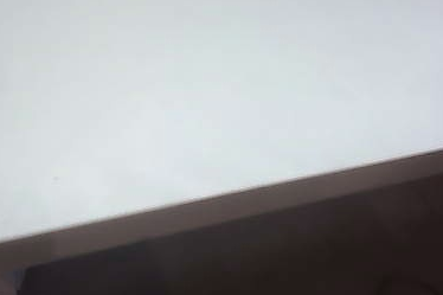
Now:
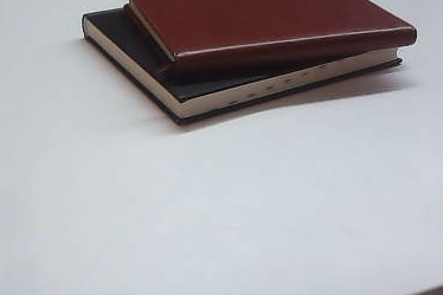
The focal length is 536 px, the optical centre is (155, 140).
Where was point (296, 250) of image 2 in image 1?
[284, 106]
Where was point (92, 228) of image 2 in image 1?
[69, 64]
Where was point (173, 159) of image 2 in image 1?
[161, 1]
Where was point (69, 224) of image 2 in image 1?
[43, 58]
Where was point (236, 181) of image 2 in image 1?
[227, 31]
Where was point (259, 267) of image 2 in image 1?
[244, 119]
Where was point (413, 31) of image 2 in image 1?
out of view
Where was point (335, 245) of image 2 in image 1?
[324, 105]
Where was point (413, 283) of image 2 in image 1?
[399, 148]
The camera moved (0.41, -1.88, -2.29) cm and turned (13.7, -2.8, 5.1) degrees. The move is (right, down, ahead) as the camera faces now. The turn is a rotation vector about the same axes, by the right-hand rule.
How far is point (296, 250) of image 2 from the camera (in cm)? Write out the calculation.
In image 1: (284, 106)
Lens distortion: small
With the camera's turn undone = (284, 106) rotated by (-13.7, 2.8, -5.1) degrees = (316, 223)
Parallax in y = 223 - 250 = -27 px
Pixels from centre = 223 - 140 = 83 px
Depth = (focal length * move down - pixels from centre * move ahead) / parallax = (536 * (-1.88) - 83 * (-2.29)) / (-27) = (-1007.68 - (-190.07)) / (-27) = -817.61 / (-27) = 30.3 cm
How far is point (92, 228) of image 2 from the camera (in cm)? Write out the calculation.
In image 1: (69, 64)
Lens distortion: small
With the camera's turn undone = (69, 64) rotated by (-13.7, 2.8, -5.1) degrees = (95, 199)
Parallax in y = 199 - 228 = -29 px
Pixels from centre = 199 - 140 = 59 px
Depth = (focal length * move down - pixels from centre * move ahead) / parallax = (536 * (-1.88) - 59 * (-2.29)) / (-29) = (-1007.68 - (-135.11)) / (-29) = -872.57 / (-29) = 30.1 cm
